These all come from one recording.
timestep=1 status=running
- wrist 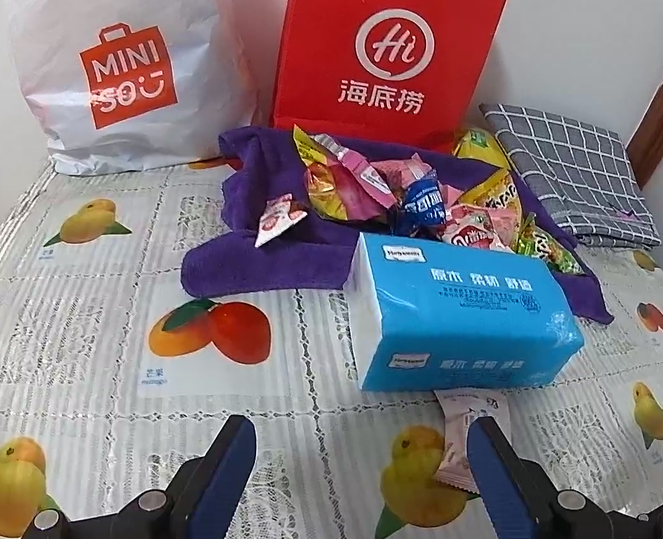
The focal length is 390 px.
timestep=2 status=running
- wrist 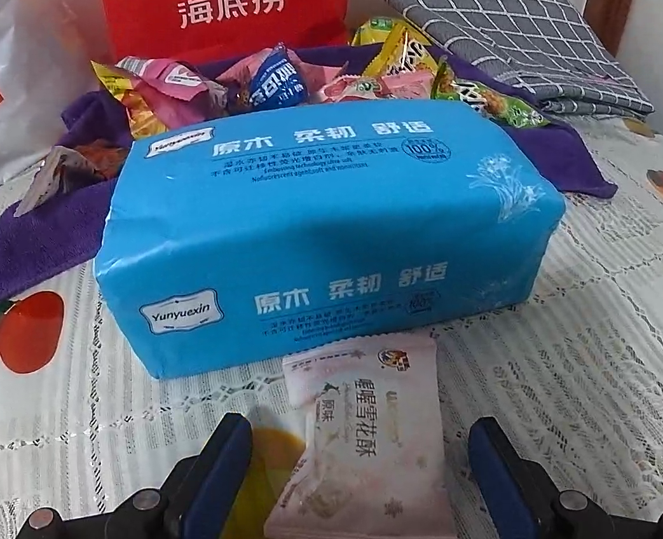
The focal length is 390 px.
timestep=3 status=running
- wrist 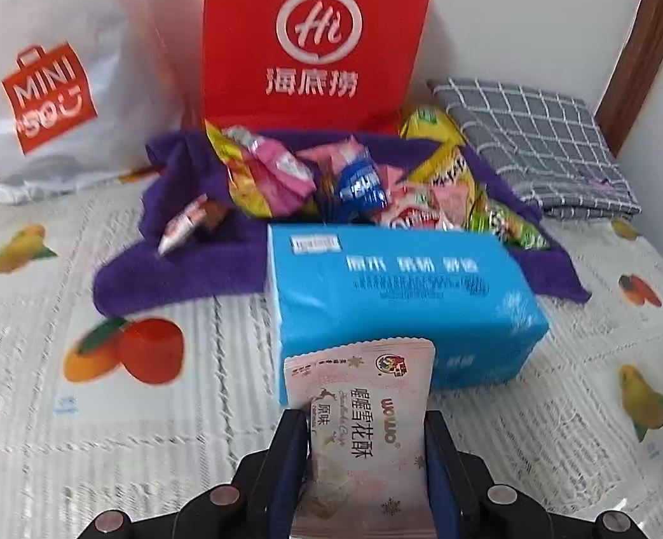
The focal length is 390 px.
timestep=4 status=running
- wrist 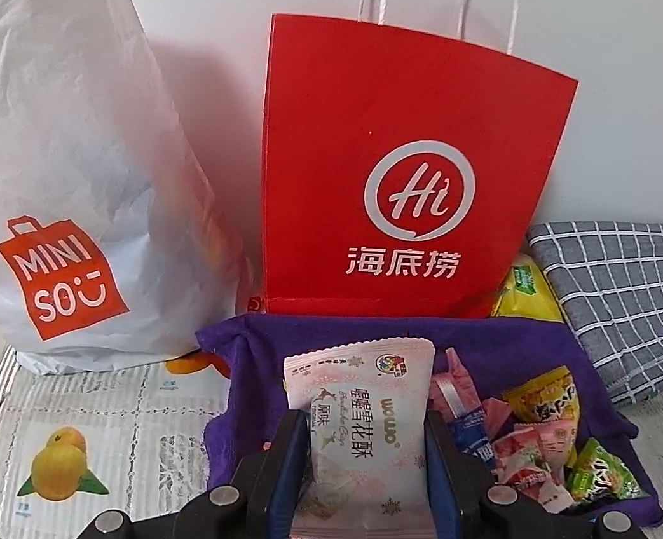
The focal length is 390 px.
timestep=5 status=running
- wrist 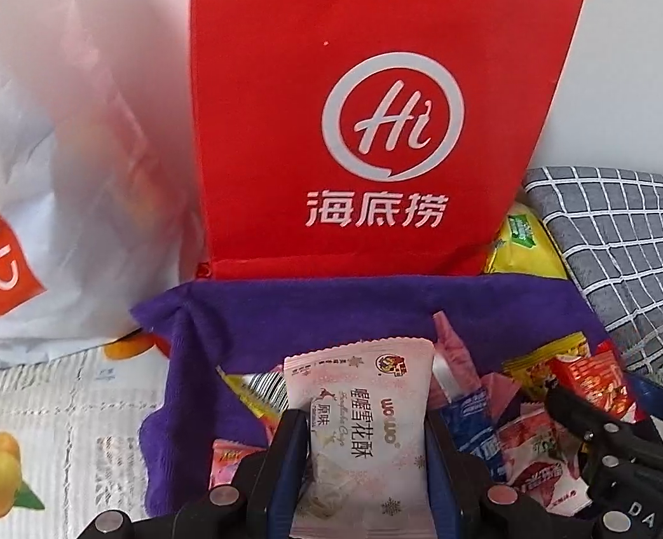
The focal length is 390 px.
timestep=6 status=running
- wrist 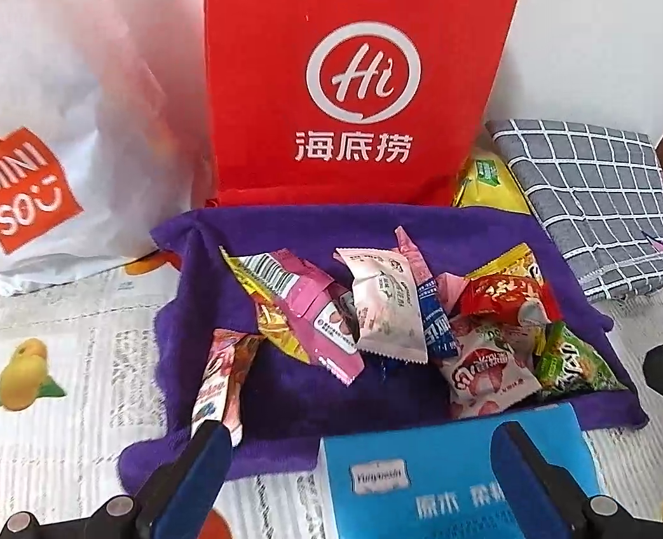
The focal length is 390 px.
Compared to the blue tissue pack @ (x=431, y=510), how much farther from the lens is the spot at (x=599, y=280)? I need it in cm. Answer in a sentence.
The range offset of the spot at (x=599, y=280) beyond the blue tissue pack @ (x=431, y=510) is 16.7 cm.
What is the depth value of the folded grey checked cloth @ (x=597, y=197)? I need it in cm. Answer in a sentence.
From the lens, the folded grey checked cloth @ (x=597, y=197) is about 39.1 cm away.
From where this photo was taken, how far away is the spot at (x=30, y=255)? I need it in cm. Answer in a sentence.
The estimated depth of the spot at (x=30, y=255) from the camera is 24.9 cm.
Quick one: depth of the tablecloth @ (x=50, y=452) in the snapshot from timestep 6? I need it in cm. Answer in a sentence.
The photo places the tablecloth @ (x=50, y=452) in the snapshot from timestep 6 at a depth of 19.4 cm.
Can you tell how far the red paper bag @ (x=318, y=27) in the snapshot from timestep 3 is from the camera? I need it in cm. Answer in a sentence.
The distance between the camera and the red paper bag @ (x=318, y=27) in the snapshot from timestep 3 comes out to 33.3 cm.
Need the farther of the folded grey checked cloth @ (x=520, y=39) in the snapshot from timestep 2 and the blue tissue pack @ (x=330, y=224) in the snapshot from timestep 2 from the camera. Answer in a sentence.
Between the folded grey checked cloth @ (x=520, y=39) in the snapshot from timestep 2 and the blue tissue pack @ (x=330, y=224) in the snapshot from timestep 2, the more distant from the lens is the folded grey checked cloth.
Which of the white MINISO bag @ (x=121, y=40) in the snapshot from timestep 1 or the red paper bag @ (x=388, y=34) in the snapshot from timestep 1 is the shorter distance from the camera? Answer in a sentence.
Comparing the white MINISO bag @ (x=121, y=40) in the snapshot from timestep 1 with the red paper bag @ (x=388, y=34) in the snapshot from timestep 1, the nearer to the camera is the white MINISO bag.
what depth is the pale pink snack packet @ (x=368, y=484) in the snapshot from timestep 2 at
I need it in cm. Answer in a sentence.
From the lens, the pale pink snack packet @ (x=368, y=484) in the snapshot from timestep 2 is about 8.8 cm away.
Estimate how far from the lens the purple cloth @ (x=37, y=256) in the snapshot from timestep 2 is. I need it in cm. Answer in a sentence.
The purple cloth @ (x=37, y=256) in the snapshot from timestep 2 lies at roughly 16.1 cm from the camera.
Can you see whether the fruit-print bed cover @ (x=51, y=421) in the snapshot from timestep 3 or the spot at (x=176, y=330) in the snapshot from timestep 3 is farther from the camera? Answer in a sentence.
Of the fruit-print bed cover @ (x=51, y=421) in the snapshot from timestep 3 and the spot at (x=176, y=330) in the snapshot from timestep 3, the one sitting further away is the spot at (x=176, y=330) in the snapshot from timestep 3.
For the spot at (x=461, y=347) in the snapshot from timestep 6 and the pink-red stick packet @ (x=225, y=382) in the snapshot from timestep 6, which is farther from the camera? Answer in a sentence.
Of the pair the spot at (x=461, y=347) in the snapshot from timestep 6 and the pink-red stick packet @ (x=225, y=382) in the snapshot from timestep 6, the one farther out is the spot at (x=461, y=347) in the snapshot from timestep 6.
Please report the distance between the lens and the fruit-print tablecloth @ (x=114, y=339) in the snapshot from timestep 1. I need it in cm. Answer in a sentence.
Measured from the camera, the fruit-print tablecloth @ (x=114, y=339) in the snapshot from timestep 1 is 22.6 cm away.
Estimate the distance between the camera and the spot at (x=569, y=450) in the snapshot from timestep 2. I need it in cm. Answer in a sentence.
The z-distance from the camera to the spot at (x=569, y=450) in the snapshot from timestep 2 is 10.3 cm.
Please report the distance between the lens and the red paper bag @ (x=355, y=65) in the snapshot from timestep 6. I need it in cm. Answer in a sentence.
Relative to the camera, the red paper bag @ (x=355, y=65) in the snapshot from timestep 6 sits at a depth of 25.2 cm.
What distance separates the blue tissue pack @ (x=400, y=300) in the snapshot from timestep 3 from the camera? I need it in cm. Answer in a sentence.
The distance between the camera and the blue tissue pack @ (x=400, y=300) in the snapshot from timestep 3 comes out to 18.8 cm.
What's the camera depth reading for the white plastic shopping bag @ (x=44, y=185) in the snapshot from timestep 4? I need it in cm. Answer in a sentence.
The camera is separated from the white plastic shopping bag @ (x=44, y=185) in the snapshot from timestep 4 by 18.0 cm.
